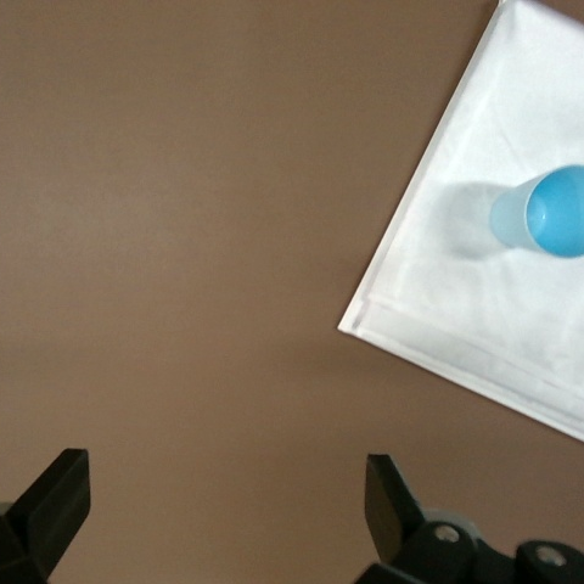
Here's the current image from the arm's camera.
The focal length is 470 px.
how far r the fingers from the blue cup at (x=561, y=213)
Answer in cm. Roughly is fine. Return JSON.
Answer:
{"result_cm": 42}
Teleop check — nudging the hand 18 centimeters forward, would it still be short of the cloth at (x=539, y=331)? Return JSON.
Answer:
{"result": true}
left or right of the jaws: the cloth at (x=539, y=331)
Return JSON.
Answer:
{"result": "right"}
